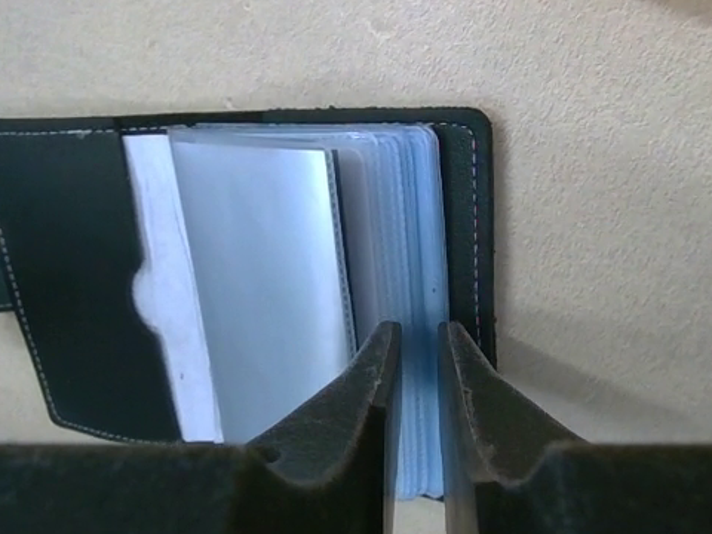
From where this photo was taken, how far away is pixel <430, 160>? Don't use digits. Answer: Fourteen centimetres
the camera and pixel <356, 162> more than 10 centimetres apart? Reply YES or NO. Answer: YES
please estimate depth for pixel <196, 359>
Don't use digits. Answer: Nineteen centimetres
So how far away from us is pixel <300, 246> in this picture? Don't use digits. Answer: Sixteen centimetres
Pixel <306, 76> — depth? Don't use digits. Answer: Sixteen centimetres
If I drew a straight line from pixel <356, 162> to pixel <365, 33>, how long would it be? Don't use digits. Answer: Three centimetres
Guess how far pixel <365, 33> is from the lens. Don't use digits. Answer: Fifteen centimetres
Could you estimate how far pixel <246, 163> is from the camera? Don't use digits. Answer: Sixteen centimetres
